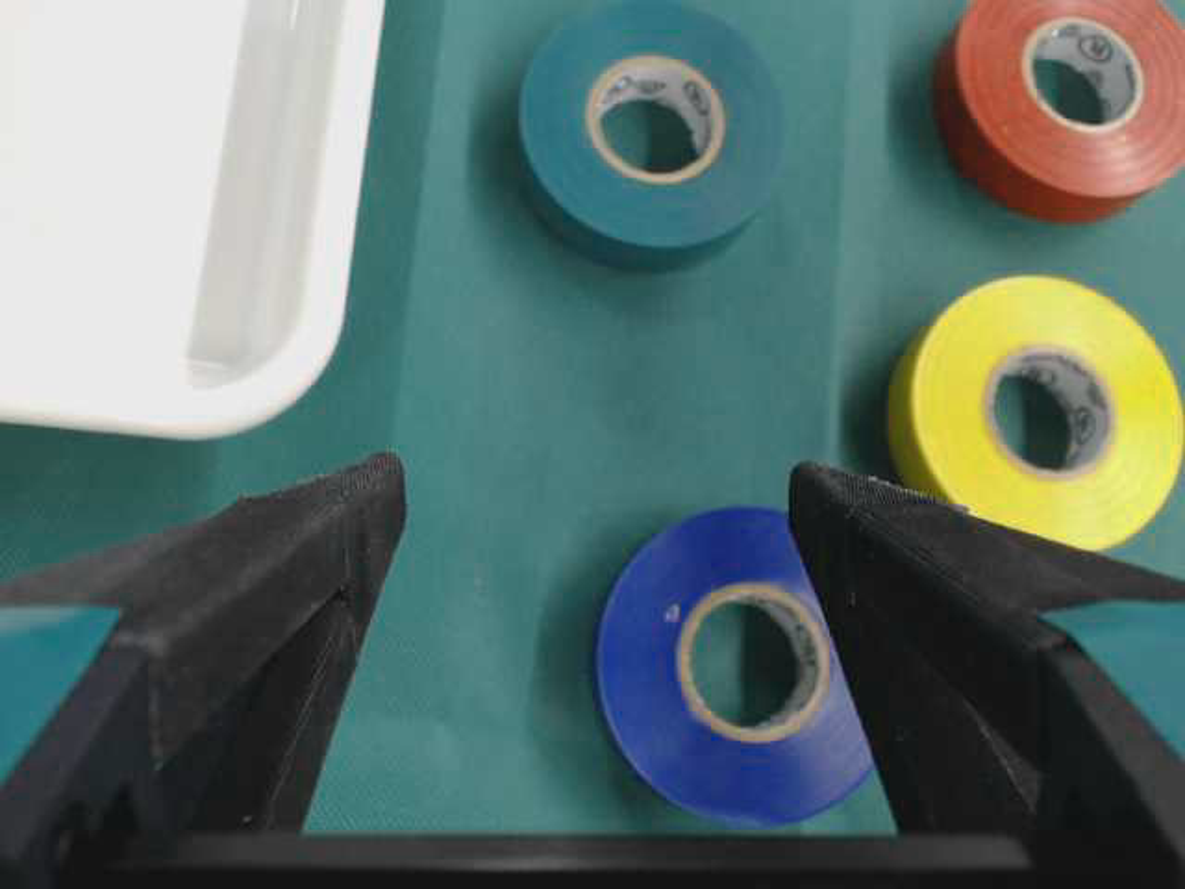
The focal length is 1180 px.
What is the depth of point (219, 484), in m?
0.29
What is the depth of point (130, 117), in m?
0.31
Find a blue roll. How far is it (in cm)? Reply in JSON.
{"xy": [643, 50], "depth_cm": 31.5}
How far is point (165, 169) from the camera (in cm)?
30.7
